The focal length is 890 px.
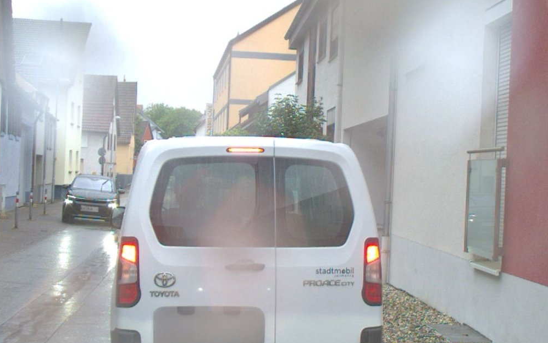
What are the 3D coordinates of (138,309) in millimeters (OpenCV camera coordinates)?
(-816, 797, 5394)

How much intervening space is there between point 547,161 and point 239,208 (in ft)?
10.7

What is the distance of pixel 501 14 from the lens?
8.98 metres

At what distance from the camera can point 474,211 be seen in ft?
30.9

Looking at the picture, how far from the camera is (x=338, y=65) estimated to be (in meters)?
20.9

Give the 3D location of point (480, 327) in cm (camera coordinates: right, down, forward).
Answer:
(216, 155, 922)

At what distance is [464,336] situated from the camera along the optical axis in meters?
8.91

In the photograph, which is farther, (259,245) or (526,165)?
(526,165)

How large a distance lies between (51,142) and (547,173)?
45.0 m

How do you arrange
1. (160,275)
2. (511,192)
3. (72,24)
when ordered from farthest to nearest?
(72,24), (511,192), (160,275)

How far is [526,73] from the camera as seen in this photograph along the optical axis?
8142 millimetres

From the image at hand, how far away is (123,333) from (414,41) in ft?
29.2

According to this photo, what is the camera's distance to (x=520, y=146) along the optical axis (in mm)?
8254

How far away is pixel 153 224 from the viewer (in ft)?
17.9

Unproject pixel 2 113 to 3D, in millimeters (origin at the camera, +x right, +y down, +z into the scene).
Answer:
(-8379, -1702, 27681)

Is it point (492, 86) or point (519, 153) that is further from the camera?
point (492, 86)

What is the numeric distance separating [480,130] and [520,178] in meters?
1.42

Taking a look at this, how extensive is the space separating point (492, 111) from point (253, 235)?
4.72m

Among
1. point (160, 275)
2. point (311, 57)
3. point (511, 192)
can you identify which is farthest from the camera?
point (311, 57)

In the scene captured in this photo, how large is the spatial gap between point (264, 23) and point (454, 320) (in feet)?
150

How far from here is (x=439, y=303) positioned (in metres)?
10.9

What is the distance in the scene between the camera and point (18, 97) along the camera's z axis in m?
35.7

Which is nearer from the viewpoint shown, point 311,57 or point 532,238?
point 532,238
